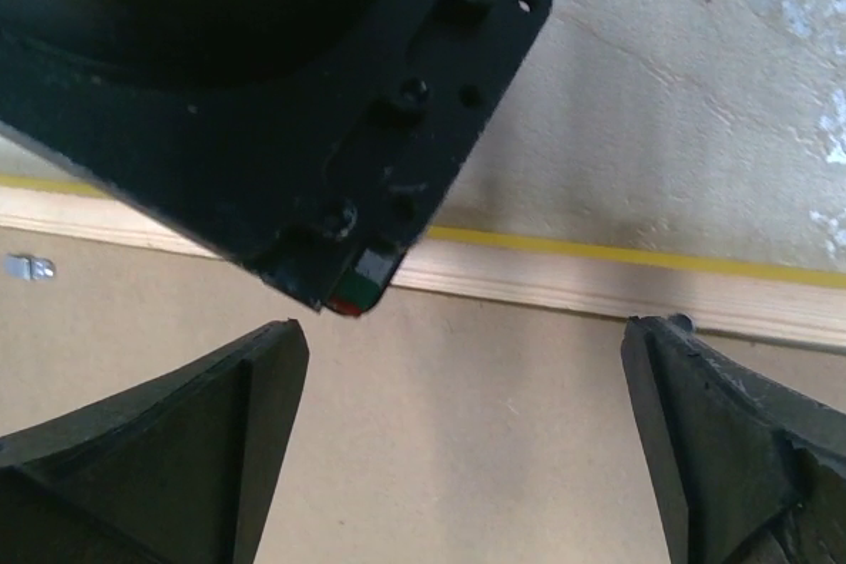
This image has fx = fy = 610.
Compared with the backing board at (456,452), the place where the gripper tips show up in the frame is higher.
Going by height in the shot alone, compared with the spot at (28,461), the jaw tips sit higher.
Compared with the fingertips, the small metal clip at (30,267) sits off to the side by 172 millimetres left.
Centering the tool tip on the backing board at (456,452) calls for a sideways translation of 5 millimetres left.
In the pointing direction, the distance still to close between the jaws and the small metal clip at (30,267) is 64 millimetres.
